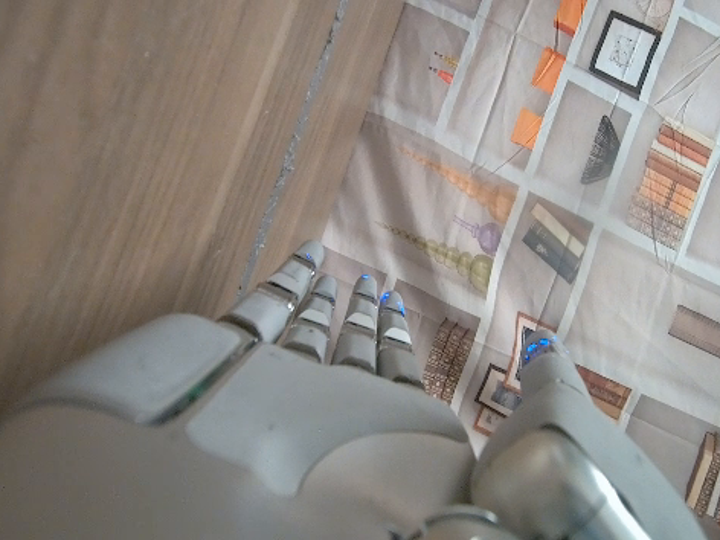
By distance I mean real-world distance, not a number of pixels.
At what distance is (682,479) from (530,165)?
555 mm

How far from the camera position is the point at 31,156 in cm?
9.8

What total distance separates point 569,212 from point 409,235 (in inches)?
10.30

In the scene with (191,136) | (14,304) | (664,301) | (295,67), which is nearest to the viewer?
(14,304)

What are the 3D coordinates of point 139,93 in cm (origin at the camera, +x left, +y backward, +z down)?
(7.1, -12.3, -5.3)

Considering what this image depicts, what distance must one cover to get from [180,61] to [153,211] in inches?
2.07

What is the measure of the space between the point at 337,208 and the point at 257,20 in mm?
361

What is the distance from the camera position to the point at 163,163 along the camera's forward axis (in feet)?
0.48

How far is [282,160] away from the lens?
26.5 cm

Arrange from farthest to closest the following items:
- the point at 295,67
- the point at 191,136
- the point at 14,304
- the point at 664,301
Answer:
the point at 664,301, the point at 295,67, the point at 191,136, the point at 14,304

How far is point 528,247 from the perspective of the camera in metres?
0.52

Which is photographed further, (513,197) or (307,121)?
(513,197)

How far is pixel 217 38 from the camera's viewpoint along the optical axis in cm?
15.0

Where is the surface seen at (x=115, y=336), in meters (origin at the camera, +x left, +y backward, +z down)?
(0.098, -0.150, 0.025)

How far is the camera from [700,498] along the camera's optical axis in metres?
0.50

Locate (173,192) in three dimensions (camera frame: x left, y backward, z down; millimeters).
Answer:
(77, -156, -30)

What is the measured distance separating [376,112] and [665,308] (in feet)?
1.82

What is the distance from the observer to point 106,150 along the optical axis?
4.65 inches

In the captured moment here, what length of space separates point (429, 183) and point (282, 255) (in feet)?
0.90

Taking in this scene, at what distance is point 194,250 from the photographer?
0.19 meters

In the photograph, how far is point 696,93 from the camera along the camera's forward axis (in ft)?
1.67

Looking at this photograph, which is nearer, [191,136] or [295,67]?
[191,136]
